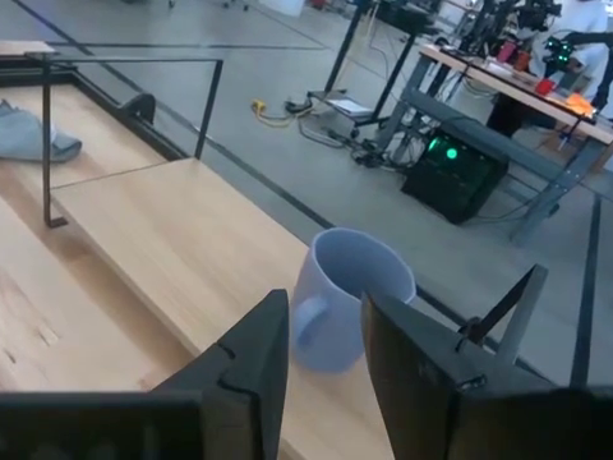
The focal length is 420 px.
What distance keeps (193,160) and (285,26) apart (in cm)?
556.9

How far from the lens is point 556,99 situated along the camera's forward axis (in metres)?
2.55

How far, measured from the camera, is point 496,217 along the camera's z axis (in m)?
3.05

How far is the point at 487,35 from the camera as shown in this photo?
293.6 centimetres

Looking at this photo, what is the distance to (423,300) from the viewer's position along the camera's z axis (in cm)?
200.6

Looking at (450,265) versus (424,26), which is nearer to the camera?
(450,265)

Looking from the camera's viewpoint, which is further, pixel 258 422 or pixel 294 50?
pixel 294 50

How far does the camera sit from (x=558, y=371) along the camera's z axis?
6.414 ft

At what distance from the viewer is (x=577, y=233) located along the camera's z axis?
134.10 inches

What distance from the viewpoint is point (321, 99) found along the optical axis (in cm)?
350.3

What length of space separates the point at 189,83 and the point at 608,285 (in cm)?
327.0

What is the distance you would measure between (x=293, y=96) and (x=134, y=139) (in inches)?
124.53

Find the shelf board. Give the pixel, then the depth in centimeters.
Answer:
[169, 219], 43.8 centimeters

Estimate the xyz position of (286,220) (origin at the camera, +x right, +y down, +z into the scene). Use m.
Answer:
(-0.106, -0.049, 2.140)

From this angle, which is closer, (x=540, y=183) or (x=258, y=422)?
(x=258, y=422)

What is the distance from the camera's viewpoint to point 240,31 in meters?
4.76

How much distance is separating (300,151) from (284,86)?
3.919ft

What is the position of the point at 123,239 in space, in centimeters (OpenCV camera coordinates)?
(-17.8, 0.9, 39.2)
